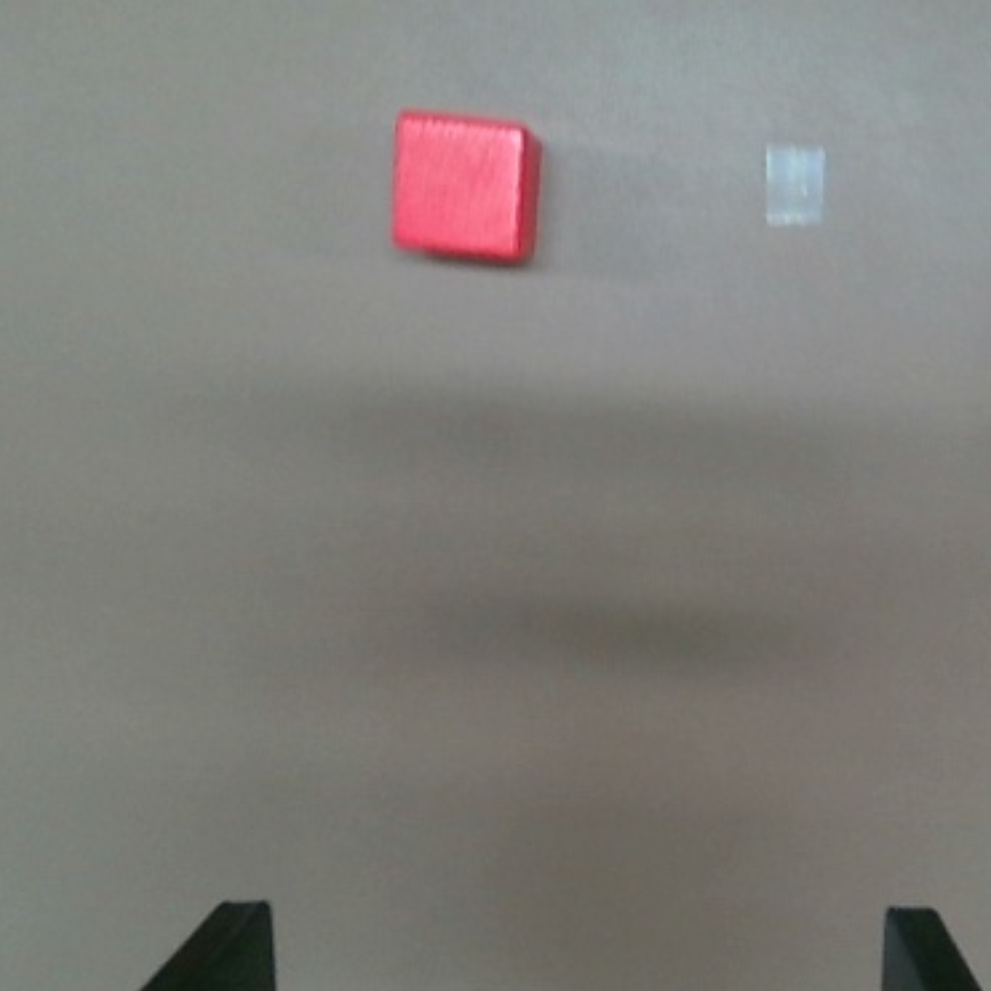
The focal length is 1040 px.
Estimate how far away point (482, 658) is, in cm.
49.2
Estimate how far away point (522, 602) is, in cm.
48.4
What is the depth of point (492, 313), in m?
0.45
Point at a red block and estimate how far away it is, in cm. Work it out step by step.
Position in the image: (468, 172)
Edges: (459, 257), (471, 118)
Apparent size = sqrt((471 - 459)**2 + (257 - 118)**2) = 140 px
Physical size ~ 5.0 cm
Distance = focal length * physical size / apparent size = 1040 * 5.0 / 140 = 37.1 cm
